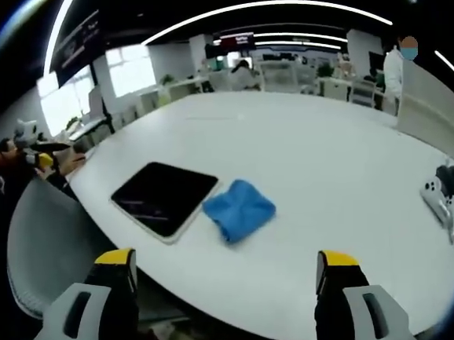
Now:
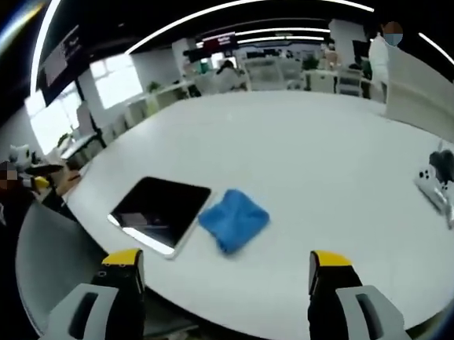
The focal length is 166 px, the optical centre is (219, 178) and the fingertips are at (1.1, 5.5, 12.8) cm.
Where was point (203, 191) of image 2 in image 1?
[209, 179]
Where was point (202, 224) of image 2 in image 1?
[206, 211]
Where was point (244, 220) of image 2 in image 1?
[250, 211]
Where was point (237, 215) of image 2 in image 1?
[242, 207]
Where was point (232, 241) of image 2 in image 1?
[235, 231]
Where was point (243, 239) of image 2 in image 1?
[247, 230]
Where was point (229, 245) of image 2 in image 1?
[233, 234]
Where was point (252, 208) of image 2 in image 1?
[259, 199]
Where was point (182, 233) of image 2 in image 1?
[184, 219]
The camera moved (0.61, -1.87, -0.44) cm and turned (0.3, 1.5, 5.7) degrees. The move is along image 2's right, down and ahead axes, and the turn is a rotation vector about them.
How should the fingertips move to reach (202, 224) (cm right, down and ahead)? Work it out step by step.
Match in image 1: (206, 211)
Lens distortion: small
Corrected for the turn = (206, 211) rotated by (-0.3, -1.5, -5.7) degrees = (205, 213)
Disparity in y = 213 - 224 = -11 px
Pixels from centre = 213 - 178 = 35 px
Depth = (focal length * move down - pixels from centre * move ahead) / disparity = (166 * (-1.87) - 35 * (-0.44)) / (-11) = (-310.42 - (-15.4)) / (-11) = -295.02 / (-11) = 26.8 cm
Right of the camera ≈ -2.8 cm
Down from the camera ≈ 7.7 cm
From the fingertips = (right, down, depth) - fingertips = (-2.8, 7.7, 26.8) - (1.1, 5.5, 12.8) = (-3.9, 2.2, 14.0) cm
Between the fingers? no
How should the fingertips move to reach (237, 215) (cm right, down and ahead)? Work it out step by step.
Match in image 1: (242, 207)
Lens distortion: too large to triangulate
Depth ≈ 26.4 cm
Right of the camera ≈ 2.9 cm
Down from the camera ≈ 6.1 cm
From the fingertips = (right, down, depth) - fingertips = (2.9, 6.1, 26.4) - (1.1, 5.5, 12.8) = (1.8, 0.6, 13.6) cm
Between the fingers? no
